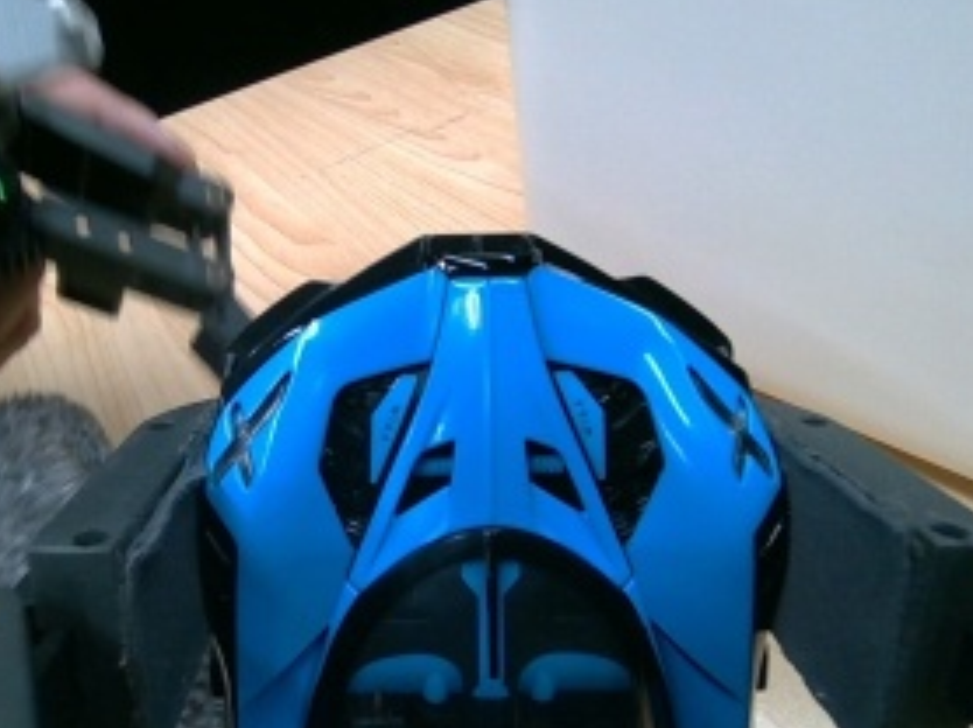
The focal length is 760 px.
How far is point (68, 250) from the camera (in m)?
0.180
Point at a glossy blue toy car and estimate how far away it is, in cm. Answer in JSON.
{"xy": [498, 523], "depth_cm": 7.0}
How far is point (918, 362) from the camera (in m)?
0.195
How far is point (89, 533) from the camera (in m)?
0.066
